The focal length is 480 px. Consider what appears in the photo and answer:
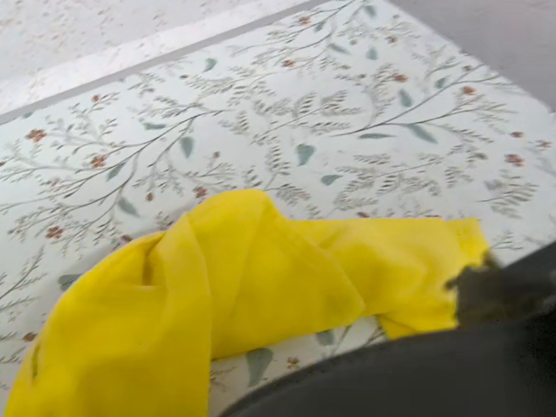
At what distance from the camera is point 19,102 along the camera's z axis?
0.507 meters

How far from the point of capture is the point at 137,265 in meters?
0.341

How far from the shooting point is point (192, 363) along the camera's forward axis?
0.298 meters

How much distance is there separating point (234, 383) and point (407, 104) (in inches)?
14.07

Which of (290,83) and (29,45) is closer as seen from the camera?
(29,45)

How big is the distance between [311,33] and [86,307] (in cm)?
45.0

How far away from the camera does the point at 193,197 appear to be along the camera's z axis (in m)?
0.440

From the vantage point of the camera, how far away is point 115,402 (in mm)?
273

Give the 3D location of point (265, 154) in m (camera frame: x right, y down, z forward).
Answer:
(-0.018, -0.046, 0.490)

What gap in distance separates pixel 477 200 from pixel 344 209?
124mm

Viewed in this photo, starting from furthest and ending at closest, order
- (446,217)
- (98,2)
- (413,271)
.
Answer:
(98,2)
(446,217)
(413,271)

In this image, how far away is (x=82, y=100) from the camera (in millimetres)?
505

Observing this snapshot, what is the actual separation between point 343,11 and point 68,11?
0.341 metres

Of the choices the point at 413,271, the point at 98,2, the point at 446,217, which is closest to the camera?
the point at 413,271

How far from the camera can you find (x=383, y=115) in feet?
1.807

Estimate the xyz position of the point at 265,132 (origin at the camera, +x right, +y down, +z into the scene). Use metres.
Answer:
(-0.018, -0.069, 0.511)

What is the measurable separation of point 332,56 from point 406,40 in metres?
0.098

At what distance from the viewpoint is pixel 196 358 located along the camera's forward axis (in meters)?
0.300

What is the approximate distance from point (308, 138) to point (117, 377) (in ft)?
1.016

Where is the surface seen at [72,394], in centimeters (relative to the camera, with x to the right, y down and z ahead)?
(-12.3, 10.3, 26.1)

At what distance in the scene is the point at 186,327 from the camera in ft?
1.004

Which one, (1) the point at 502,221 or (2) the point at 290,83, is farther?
(2) the point at 290,83

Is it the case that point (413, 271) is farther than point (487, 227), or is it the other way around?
point (487, 227)
